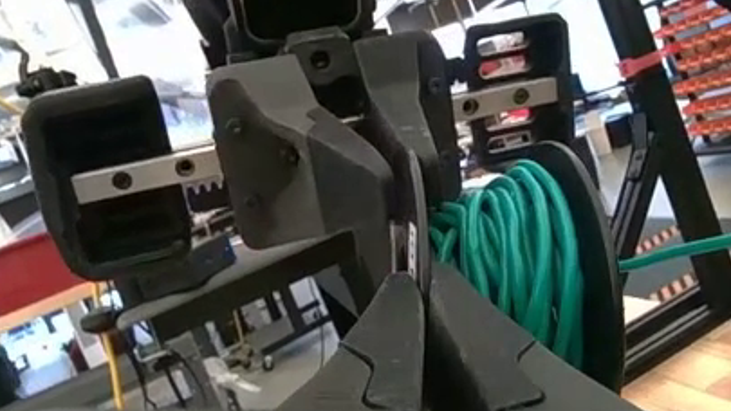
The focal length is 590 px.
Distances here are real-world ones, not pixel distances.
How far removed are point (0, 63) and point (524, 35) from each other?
437.0 centimetres

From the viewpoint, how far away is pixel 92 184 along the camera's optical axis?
184mm

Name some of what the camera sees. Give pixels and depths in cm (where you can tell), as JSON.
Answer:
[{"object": "teal-green coil", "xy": [477, 233], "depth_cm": 11.6}, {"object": "teal-green cord", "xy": [515, 255]}]

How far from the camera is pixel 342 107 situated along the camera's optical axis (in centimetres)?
20.0

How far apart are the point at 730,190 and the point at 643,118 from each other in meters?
3.116

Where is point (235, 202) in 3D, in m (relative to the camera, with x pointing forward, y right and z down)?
(0.184, -0.041, -0.001)

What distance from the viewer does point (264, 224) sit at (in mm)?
188

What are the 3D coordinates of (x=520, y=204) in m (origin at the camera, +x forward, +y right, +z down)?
(0.117, 0.031, 0.000)

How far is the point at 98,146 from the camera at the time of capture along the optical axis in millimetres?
187

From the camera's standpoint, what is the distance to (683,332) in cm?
65.6

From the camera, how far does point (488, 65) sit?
0.723 feet

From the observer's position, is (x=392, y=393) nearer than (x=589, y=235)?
Yes

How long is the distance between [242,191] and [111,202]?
0.046 m

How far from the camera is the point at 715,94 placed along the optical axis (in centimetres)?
359.1

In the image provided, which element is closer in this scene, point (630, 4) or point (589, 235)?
point (589, 235)

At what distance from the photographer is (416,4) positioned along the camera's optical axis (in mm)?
4997

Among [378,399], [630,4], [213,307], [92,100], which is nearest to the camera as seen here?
[378,399]

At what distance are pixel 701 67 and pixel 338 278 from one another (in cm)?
347.3
